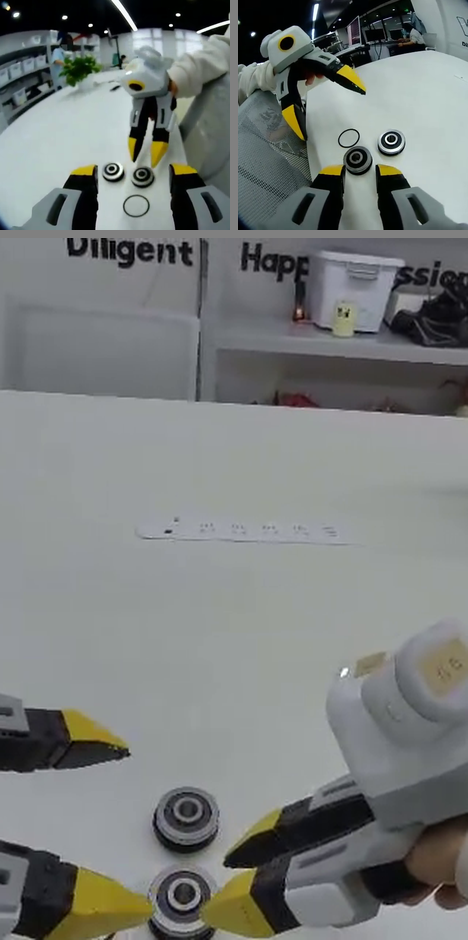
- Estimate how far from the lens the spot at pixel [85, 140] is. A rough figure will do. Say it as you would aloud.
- Thirty-one centimetres
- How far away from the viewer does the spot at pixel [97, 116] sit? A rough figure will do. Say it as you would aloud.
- Forty-two centimetres
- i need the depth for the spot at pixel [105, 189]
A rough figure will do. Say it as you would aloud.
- Seventeen centimetres
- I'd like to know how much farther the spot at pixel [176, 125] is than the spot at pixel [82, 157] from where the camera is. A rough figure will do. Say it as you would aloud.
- Four centimetres
